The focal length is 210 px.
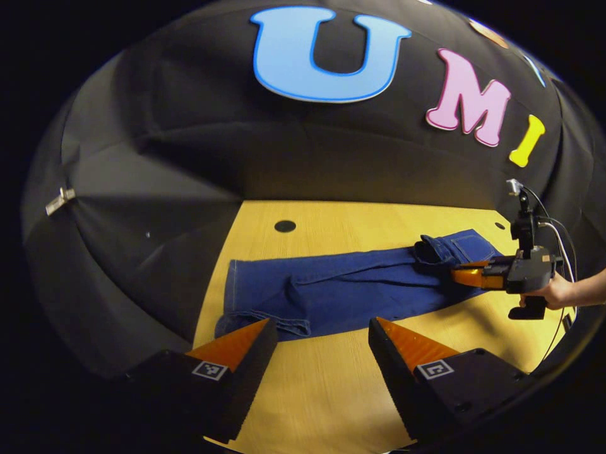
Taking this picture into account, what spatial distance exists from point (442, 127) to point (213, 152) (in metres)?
0.575

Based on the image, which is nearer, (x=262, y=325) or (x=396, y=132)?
(x=262, y=325)

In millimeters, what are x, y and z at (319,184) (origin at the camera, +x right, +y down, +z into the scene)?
(44, -132, 536)

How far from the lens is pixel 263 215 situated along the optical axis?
0.552 meters

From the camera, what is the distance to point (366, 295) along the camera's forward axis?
33.7 cm

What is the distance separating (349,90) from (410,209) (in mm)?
454

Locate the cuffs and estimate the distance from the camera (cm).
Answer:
(290, 323), 28.6 cm

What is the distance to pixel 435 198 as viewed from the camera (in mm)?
574

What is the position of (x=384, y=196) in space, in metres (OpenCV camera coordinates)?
(0.247, -0.108, 0.577)

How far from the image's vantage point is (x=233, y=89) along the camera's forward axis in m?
0.302

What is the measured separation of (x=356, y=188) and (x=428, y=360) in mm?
533

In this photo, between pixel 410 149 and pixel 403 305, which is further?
pixel 410 149

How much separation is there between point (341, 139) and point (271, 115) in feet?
0.555

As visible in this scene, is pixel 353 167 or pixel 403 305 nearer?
pixel 403 305

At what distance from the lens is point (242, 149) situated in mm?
429

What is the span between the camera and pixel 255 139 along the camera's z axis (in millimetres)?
410

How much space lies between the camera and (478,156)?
1.340 ft

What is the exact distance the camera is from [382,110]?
13.67 inches
